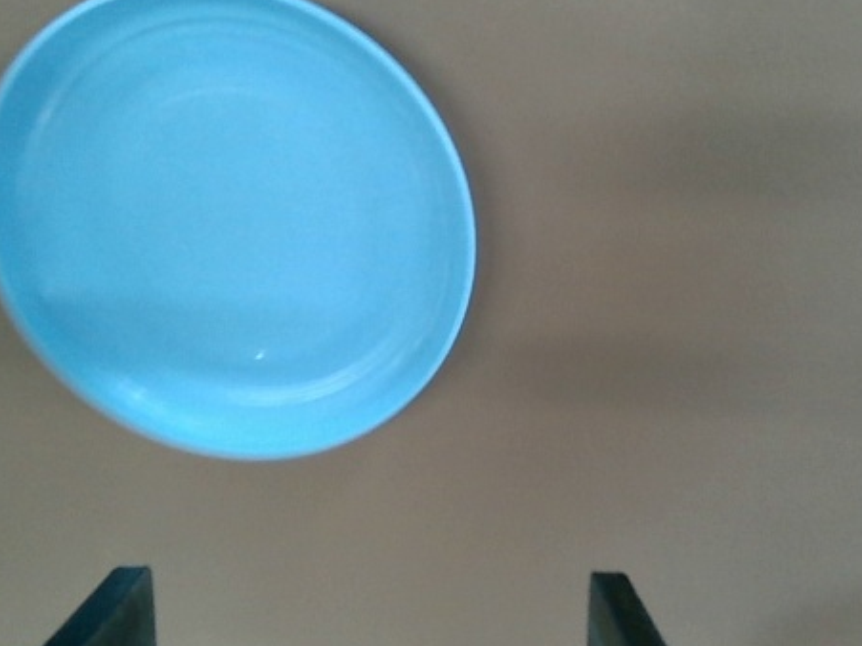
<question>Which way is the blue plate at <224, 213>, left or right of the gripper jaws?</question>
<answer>Left.</answer>
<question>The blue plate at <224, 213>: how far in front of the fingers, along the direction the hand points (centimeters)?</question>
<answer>15.8 centimeters.</answer>
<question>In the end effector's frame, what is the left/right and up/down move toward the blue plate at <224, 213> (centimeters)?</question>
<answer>Left 7.3 centimeters and up 8.7 centimeters.</answer>
